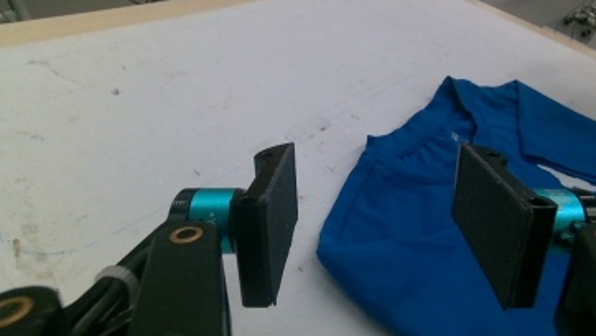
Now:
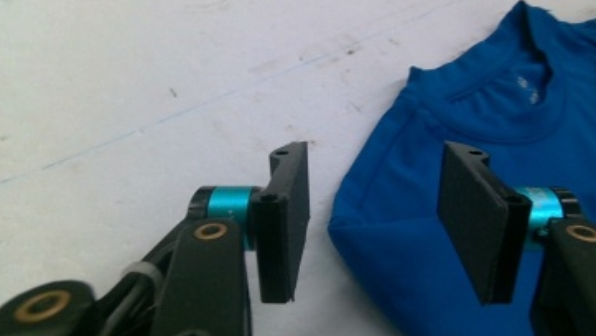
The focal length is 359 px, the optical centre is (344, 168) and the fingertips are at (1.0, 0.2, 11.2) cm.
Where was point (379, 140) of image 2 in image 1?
[349, 191]
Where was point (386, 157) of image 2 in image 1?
[355, 202]
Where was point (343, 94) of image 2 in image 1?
[320, 161]
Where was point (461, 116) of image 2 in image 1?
[409, 167]
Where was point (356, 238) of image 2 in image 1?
[341, 257]
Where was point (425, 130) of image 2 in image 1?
[382, 180]
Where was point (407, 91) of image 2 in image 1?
[366, 153]
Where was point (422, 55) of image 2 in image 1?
[377, 124]
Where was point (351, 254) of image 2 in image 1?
[338, 271]
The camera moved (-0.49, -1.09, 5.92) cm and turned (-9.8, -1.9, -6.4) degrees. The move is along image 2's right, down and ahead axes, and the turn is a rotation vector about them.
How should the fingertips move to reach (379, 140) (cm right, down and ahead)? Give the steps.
Match in image 1: (349, 191)
Lens distortion: small
Corrected for the turn = (349, 191) rotated by (9.8, 1.9, 6.4) degrees = (362, 131)
Shift in x = 362 − 379 = -17 px
Pixels from centre = 362 − 344 = 18 px
Depth = (focal length × move right − pixels from centre × move ahead) ÷ shift = (359 × (-0.49) − 18 × 5.92) ÷ (-17) = (-175.91 − 106.56) ÷ (-17) = -282.47 ÷ (-17) = 16.6 cm
Right of the camera = (x − centre x) × depth ÷ focal length = (379 − 344) × 16.6 ÷ 359 = 1.6 cm
Down from the camera = (y − centre y) × depth ÷ focal length = (140 − 168) × 16.6 ÷ 359 = -1.3 cm
Offset = (right, down, depth) − fingertips = (1.6, -1.3, 16.6) − (1.0, 0.2, 11.2) = (0.6, -1.5, 5.4) cm
Between the fingers? no
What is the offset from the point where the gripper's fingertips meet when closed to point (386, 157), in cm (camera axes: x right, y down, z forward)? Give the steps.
Match in image 1: (355, 202)
Lens distortion: small
Corrected for the turn = (355, 202) rotated by (9.8, 1.9, 6.4) degrees = (366, 142)
Shift in x = 366 − 386 = -20 px
Pixels from centre = 366 − 344 = 22 px
Depth = (focal length × move right − pixels from centre × move ahead) ÷ shift = (359 × (-0.49) − 22 × 5.92) ÷ (-20) = (-175.91 − 130.24) ÷ (-20) = -306.15 ÷ (-20) = 15.3 cm
Right of the camera = (x − centre x) × depth ÷ focal length = (386 − 344) × 15.3 ÷ 359 = 1.8 cm
Down from the camera = (y − centre y) × depth ÷ focal length = (157 − 168) × 15.3 ÷ 359 = -0.5 cm
Offset = (right, down, depth) − fingertips = (1.8, -0.5, 15.3) − (1.0, 0.2, 11.2) = (0.8, -0.7, 4.1) cm
Between the fingers? no
